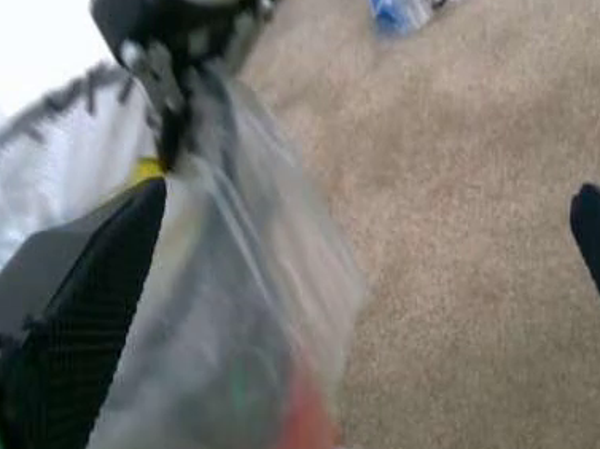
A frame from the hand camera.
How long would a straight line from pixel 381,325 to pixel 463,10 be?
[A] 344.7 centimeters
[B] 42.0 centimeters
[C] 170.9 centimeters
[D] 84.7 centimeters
[B]
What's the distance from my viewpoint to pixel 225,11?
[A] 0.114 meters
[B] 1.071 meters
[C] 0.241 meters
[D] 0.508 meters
[C]
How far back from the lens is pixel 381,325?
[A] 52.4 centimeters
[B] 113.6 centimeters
[A]
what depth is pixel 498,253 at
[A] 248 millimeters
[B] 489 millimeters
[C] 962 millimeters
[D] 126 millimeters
[B]
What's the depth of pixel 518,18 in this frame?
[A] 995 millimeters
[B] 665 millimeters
[B]
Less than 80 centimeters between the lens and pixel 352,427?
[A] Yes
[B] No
[A]
